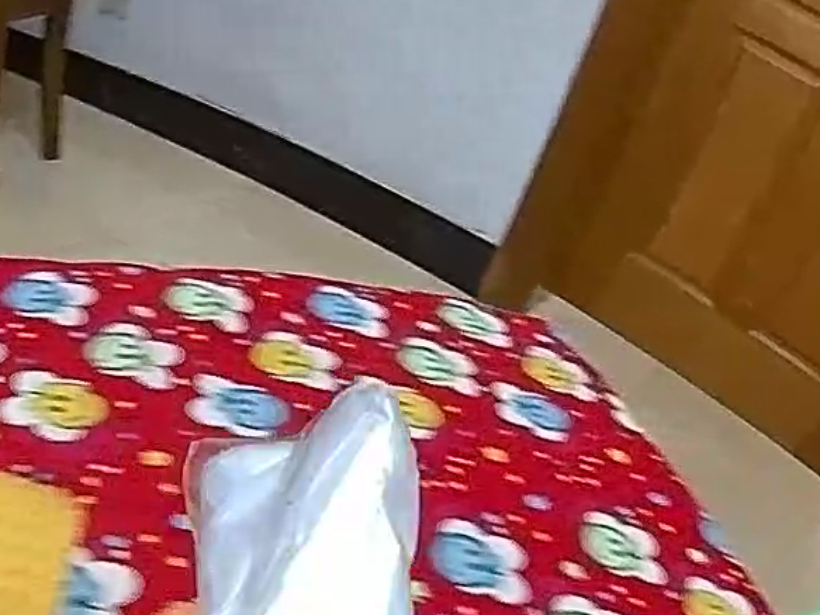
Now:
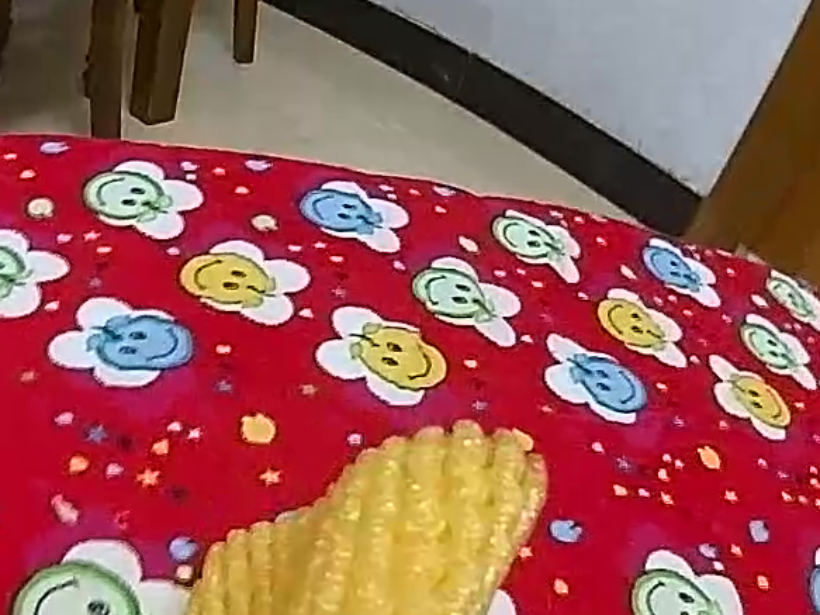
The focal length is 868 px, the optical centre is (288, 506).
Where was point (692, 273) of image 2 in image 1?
[358, 311]
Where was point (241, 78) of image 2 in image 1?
[48, 174]
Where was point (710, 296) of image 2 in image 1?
[375, 328]
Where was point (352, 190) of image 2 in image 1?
[48, 278]
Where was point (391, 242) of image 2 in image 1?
[77, 317]
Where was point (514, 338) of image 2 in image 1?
[170, 382]
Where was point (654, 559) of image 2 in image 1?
hidden
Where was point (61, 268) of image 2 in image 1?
out of view
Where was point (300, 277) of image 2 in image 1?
out of view
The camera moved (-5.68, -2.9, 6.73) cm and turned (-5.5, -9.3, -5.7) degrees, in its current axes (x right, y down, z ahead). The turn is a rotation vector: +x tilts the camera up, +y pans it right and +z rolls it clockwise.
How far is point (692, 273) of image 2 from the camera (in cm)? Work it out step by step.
In image 1: (358, 311)
Lens distortion: too large to triangulate
Depth by eye ~ 32.5 cm
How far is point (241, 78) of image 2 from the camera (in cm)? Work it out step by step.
In image 1: (48, 174)
Lens distortion: too large to triangulate
Depth by eye ~ 158.8 cm
